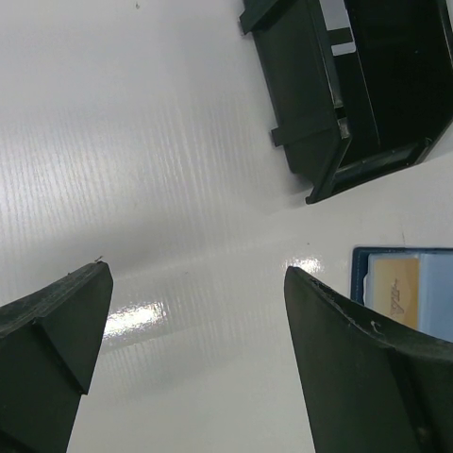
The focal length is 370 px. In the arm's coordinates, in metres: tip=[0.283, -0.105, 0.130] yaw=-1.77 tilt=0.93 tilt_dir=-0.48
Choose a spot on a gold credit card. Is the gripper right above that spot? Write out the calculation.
Gold credit card: pixel (395, 282)
Going straight down, the gripper lands at: (143, 251)
Error right in the image ≈ 0.229 m
Error up in the image ≈ -0.032 m
Image right, in the arm's axes = (cos(yaw), sin(yaw)) = (cos(-1.77), sin(-1.77)) = (-0.198, -0.980)
Image up, in the arm's axes = (-sin(yaw), cos(yaw)) = (0.980, -0.198)
Move = error right × image right + error up × image up = 0.229 × (-0.198, -0.980) + (-0.032) × (0.980, -0.198) = (-0.077, -0.218) m
New position = tip + move = (0.283, -0.105) + (-0.077, -0.218) = (0.206, -0.323) m
Length of the move = √((-0.077)² + (-0.218)²) = 0.231 m
Lined up (within 0.02 m)? 0.231 ≥ 0.02, so no
